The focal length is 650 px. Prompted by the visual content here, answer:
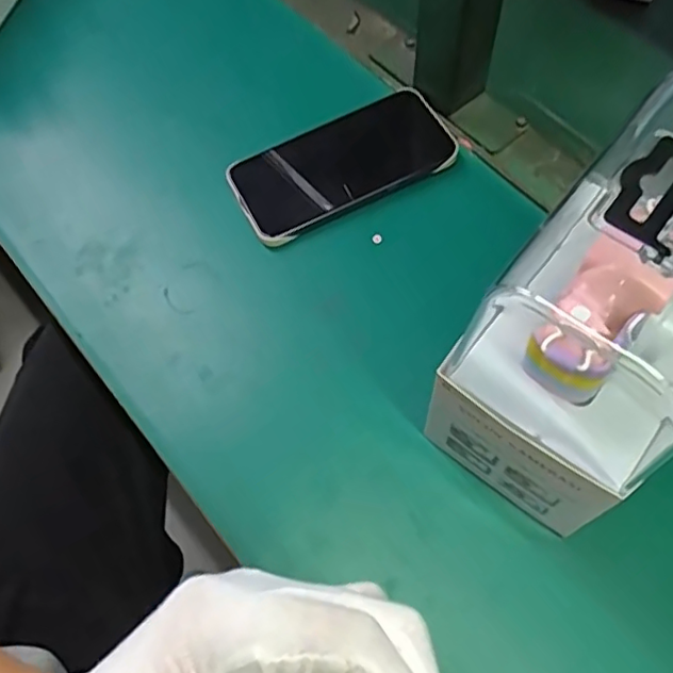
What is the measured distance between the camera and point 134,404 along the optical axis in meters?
0.417

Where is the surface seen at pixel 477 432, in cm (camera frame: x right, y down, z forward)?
(7.1, 4.8, 32.3)

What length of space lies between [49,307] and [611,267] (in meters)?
0.348

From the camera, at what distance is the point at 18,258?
17.90 inches

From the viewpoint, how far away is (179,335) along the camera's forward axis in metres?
0.426

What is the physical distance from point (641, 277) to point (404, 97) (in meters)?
0.279

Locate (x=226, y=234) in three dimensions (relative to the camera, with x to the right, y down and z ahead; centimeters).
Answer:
(-7.7, -7.1, 45.5)

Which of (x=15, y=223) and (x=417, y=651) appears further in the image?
(x=15, y=223)

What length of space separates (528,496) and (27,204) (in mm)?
399

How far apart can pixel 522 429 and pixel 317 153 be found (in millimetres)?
271

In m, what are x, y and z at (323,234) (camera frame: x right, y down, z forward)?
(-0.009, -0.071, 0.454)

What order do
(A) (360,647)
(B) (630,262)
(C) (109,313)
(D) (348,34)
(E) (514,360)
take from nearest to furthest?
(A) (360,647)
(B) (630,262)
(E) (514,360)
(C) (109,313)
(D) (348,34)

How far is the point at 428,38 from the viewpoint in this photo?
0.440 metres

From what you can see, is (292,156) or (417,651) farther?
(292,156)

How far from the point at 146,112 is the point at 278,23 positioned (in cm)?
15.1

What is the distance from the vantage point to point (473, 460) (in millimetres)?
361

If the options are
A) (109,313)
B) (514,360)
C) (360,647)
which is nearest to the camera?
(360,647)

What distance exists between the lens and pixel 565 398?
29.5 centimetres

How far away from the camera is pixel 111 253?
45.3 centimetres

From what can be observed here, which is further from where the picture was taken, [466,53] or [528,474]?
[466,53]

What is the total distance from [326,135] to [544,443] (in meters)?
0.291

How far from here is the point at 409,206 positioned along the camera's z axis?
0.464m

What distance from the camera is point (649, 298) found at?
0.268m
